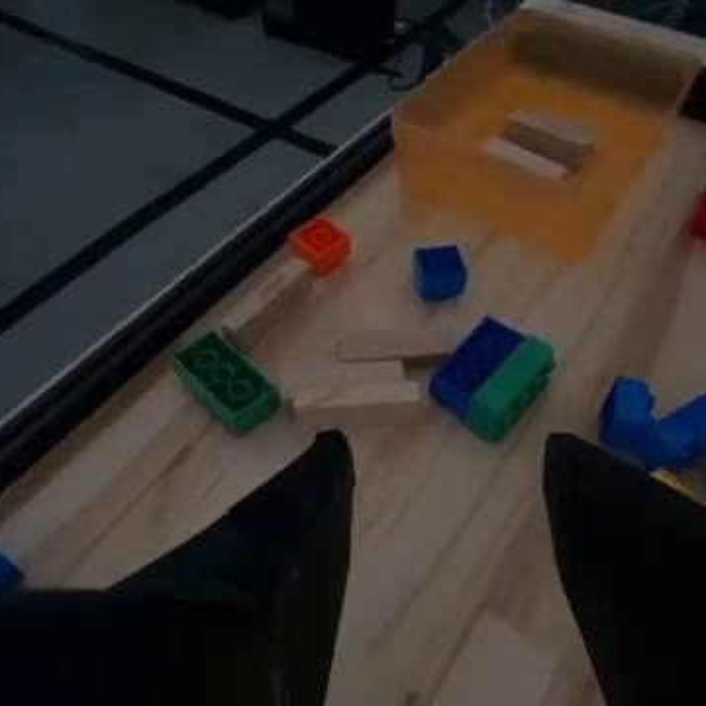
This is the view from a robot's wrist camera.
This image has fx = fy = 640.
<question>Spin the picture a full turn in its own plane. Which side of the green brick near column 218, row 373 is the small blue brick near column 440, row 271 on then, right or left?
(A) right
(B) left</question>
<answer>A</answer>
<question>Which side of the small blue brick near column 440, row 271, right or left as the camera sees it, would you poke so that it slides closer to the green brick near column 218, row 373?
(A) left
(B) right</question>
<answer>B</answer>
